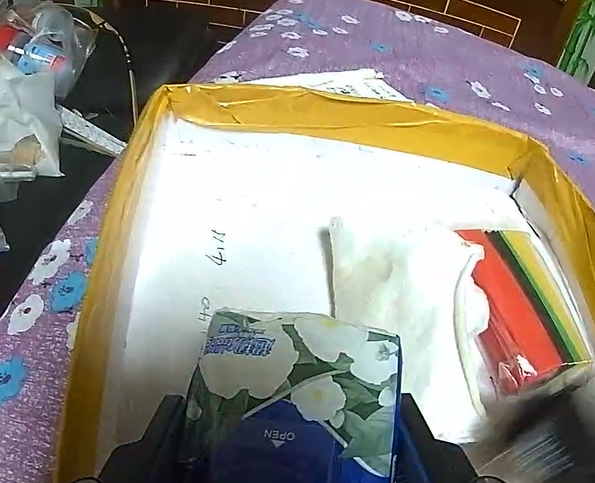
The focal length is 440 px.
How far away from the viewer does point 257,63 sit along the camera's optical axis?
32.5cm

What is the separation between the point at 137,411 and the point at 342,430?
0.256 ft

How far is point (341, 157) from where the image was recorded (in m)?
0.234

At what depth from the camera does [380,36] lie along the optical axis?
0.445 m

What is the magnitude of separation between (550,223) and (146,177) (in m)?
0.218

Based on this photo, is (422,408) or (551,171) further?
(551,171)

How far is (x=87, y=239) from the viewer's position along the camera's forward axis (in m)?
0.191

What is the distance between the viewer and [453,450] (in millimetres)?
85

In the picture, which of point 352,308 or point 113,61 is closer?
point 352,308

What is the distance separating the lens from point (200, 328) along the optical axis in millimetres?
161

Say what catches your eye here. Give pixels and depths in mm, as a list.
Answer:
- white cloth (396, 279): 159 mm
- yellow-edged box (346, 111): 224 mm

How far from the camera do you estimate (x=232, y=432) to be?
0.094 m

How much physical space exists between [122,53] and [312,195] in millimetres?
859

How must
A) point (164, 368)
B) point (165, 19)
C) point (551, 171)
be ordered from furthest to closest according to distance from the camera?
point (165, 19), point (551, 171), point (164, 368)

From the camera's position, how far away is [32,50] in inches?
27.77

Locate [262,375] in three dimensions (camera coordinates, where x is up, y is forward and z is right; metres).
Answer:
(-0.032, 0.103, -0.009)

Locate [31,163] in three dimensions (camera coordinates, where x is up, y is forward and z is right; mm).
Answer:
(152, 679, -471)

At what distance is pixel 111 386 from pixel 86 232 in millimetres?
93
